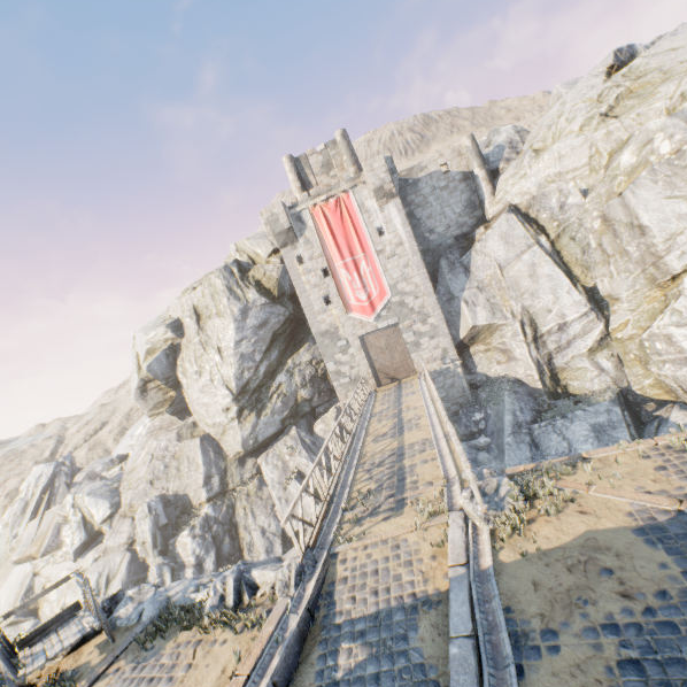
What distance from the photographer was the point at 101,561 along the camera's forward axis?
2625 cm

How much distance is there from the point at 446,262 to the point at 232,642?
83.9 ft

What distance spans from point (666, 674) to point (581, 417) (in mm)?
17841

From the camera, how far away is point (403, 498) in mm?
9730

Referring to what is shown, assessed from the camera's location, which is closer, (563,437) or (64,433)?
(563,437)

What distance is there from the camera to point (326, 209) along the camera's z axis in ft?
83.8

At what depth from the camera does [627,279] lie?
1928 cm

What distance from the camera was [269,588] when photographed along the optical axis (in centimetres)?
812

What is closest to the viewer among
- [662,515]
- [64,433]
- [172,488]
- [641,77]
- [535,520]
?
[662,515]

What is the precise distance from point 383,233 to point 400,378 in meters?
10.5

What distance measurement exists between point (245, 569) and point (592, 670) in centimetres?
732

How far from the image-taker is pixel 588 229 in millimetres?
21772

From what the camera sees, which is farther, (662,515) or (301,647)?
(301,647)

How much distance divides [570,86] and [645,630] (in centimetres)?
3678

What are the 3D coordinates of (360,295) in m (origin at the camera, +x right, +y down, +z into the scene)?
(1.17, -3.32, 25.78)

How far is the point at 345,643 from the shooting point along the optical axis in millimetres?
6430

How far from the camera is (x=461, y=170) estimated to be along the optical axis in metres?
27.1

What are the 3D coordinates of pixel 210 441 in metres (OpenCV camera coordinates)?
(-10.65, 7.90, 29.52)

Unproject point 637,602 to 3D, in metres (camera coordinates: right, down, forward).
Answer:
(3.98, 3.51, 4.84)

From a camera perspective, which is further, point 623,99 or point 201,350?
point 201,350

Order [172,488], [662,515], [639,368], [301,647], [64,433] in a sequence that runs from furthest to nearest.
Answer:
[64,433] > [172,488] > [639,368] > [301,647] > [662,515]

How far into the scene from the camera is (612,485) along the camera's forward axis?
7083 millimetres

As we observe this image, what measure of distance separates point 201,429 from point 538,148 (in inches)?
1294
